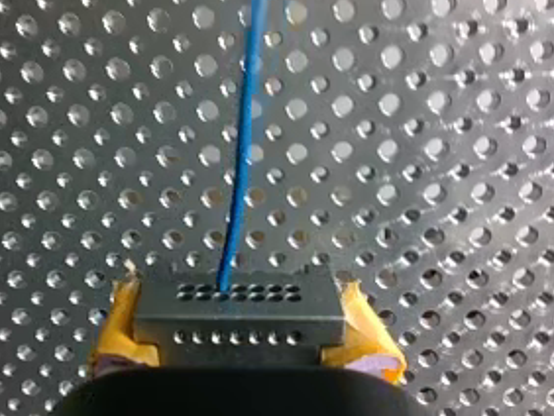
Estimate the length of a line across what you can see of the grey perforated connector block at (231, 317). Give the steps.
Real span: about 3.9 cm
Opposite edges: (136, 318), (342, 316)
Span in the image = sqrt((342 - 136)^2 + (318 - 316)^2) = 206 px
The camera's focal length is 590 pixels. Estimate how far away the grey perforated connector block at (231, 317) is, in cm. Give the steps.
Distance from the camera = focal length * real span / span in the image = 590 * 3.9 / 206 = 11.2 cm
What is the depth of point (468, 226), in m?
0.266
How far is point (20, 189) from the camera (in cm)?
28.4
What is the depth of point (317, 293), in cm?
11.9
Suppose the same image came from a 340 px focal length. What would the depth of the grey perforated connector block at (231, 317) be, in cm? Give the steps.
Distance from the camera = focal length * real span / span in the image = 340 * 3.9 / 206 = 6.4 cm
